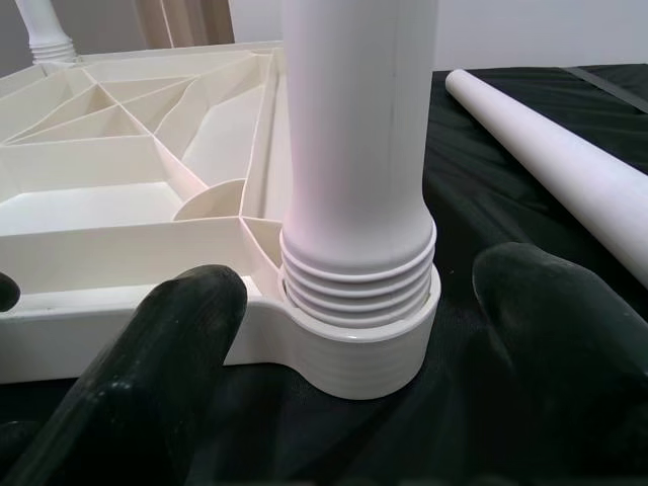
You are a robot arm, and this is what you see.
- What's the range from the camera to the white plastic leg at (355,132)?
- The z-distance from the camera to the white plastic leg at (355,132) is 8.0 cm.
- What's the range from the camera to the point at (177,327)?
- The z-distance from the camera to the point at (177,327) is 6.8 cm.
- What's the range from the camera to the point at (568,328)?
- The z-distance from the camera to the point at (568,328) is 6.8 cm.
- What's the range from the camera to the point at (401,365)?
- The z-distance from the camera to the point at (401,365) is 11.4 cm.
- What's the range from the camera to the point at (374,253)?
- The z-distance from the camera to the point at (374,253) is 9.4 cm.
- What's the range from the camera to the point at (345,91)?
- The z-distance from the camera to the point at (345,91) is 7.6 cm.
